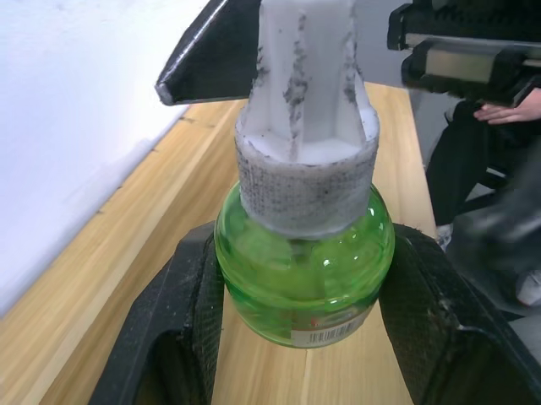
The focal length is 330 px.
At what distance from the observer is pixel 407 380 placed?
7.1cm

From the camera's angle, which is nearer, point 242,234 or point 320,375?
point 242,234

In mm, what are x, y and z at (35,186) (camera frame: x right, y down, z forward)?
(-179, -12, 254)

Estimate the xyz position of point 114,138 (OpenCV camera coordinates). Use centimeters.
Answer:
(-15.8, -6.4, 33.9)

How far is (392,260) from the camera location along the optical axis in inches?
3.06

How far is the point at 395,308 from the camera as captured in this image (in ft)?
0.250

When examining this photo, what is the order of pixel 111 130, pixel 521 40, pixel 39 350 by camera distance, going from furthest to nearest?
1. pixel 111 130
2. pixel 39 350
3. pixel 521 40

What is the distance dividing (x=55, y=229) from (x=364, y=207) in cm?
29.6

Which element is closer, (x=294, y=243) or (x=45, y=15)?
(x=294, y=243)

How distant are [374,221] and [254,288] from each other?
1.12 inches

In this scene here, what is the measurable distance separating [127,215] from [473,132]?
0.820m

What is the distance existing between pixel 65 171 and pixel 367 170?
29.3 cm

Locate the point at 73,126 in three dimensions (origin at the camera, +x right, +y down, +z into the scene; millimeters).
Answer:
(-166, -64, 280)

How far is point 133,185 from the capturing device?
0.354 m

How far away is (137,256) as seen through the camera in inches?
11.23

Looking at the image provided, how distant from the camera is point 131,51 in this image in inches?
13.34

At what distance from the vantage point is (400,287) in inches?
2.90

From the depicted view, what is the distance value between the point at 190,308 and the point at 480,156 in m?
0.935

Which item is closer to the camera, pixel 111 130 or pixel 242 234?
pixel 242 234

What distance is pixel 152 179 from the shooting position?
363 mm

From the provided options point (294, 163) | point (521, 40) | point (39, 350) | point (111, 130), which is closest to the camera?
point (294, 163)

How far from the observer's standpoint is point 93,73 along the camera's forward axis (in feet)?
0.958

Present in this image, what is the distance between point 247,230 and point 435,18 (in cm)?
9.0
